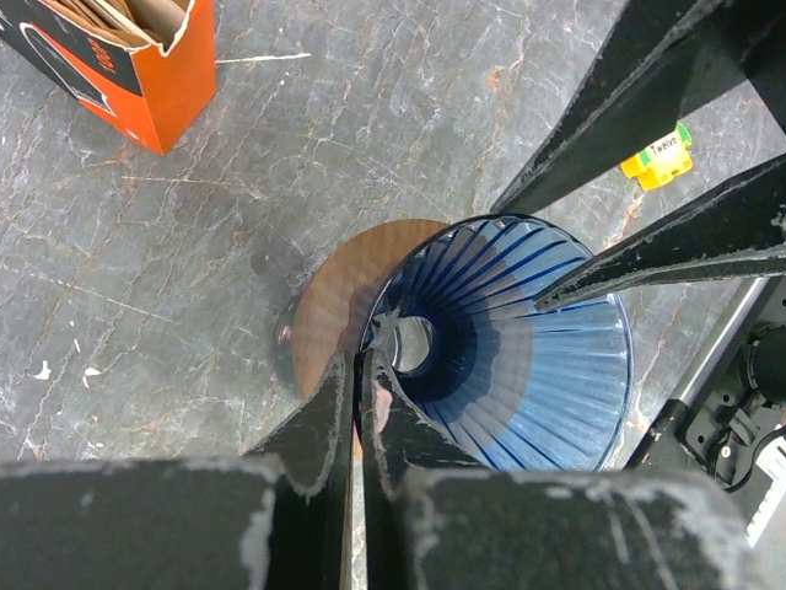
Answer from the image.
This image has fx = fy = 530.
Prompt: left shift needed to align gripper with the filter at (515, 374)? (yes/no)
Response: No.

Prompt: What is the forward (approach-axis) distance from the jaw tips to the filter at (515, 374)? Roughly is fine.
Response: Approximately 0.02 m.

